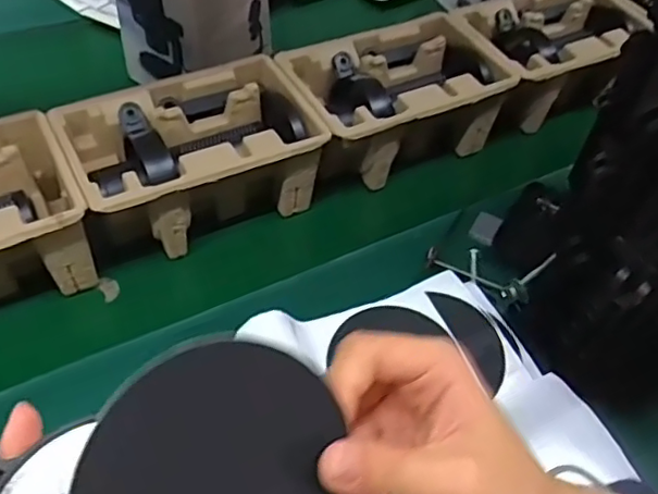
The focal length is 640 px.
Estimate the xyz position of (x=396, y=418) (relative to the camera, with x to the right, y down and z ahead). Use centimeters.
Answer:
(2.8, 7.1, 26.4)

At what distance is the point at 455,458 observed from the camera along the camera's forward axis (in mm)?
226

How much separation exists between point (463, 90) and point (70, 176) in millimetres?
382

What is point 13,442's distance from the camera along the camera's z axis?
231 millimetres

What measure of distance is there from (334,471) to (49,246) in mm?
398

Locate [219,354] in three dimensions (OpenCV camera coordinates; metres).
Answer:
(-0.035, 0.034, 0.202)

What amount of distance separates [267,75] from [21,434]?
1.587ft

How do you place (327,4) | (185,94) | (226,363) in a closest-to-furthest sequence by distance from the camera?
(226,363)
(185,94)
(327,4)

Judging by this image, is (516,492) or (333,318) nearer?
(516,492)

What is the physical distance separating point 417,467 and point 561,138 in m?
0.568

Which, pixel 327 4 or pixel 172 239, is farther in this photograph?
pixel 327 4

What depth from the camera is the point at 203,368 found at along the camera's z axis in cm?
19.8

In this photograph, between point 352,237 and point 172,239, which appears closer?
point 172,239

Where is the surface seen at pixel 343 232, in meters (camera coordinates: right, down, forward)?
(0.016, -0.017, 0.728)

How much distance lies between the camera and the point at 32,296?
22.77 inches

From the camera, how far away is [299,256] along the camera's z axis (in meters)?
0.721

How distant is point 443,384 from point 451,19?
58.2 centimetres

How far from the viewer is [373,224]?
732mm

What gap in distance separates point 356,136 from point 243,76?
141mm

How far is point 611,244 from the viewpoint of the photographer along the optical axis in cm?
43.9

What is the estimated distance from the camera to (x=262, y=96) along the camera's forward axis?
650 mm

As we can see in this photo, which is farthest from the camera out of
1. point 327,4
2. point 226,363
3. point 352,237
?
point 327,4

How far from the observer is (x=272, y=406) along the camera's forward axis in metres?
0.210
